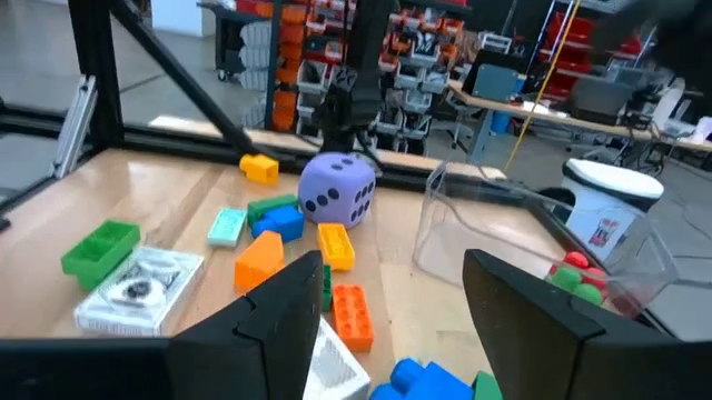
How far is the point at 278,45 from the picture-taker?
2429 millimetres

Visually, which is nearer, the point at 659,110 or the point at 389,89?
the point at 389,89

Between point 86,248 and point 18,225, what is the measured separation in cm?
13.4

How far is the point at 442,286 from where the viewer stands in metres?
0.421

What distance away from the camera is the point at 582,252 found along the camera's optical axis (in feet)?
1.668

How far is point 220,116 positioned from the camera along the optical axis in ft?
1.812

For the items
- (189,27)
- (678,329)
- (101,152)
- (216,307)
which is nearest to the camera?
(216,307)

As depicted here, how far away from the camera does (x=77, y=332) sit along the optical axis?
0.282m

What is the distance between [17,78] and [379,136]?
9.813 feet

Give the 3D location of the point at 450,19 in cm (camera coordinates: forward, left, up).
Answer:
(202.2, -52.3, 103.7)

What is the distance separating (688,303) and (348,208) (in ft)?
8.399

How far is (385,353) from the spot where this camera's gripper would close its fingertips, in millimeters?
243

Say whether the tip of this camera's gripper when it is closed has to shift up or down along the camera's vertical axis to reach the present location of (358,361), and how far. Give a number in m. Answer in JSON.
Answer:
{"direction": "down", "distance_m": 0.120}

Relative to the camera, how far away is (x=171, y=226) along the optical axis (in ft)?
1.394

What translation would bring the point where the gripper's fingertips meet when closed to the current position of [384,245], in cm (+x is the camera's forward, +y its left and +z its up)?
(36.4, -2.4, -3.9)

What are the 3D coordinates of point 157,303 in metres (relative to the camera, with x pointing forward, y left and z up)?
(0.298, 0.168, -0.086)

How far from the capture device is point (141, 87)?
3.265 metres

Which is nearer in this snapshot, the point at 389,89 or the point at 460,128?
the point at 389,89

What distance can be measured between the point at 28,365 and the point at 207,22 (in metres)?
5.753

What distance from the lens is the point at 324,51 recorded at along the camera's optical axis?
213.5 cm

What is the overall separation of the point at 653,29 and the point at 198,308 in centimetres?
41.7

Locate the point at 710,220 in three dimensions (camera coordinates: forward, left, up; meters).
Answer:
(3.281, -3.265, -0.176)

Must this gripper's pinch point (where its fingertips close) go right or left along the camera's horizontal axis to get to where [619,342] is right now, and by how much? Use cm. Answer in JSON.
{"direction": "right", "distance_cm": 2.9}

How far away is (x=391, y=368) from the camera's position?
1.013 ft

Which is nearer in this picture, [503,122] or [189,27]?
[503,122]

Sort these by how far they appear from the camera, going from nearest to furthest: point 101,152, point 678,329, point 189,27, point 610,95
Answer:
point 101,152
point 678,329
point 610,95
point 189,27

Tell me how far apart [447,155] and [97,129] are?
305.6 centimetres
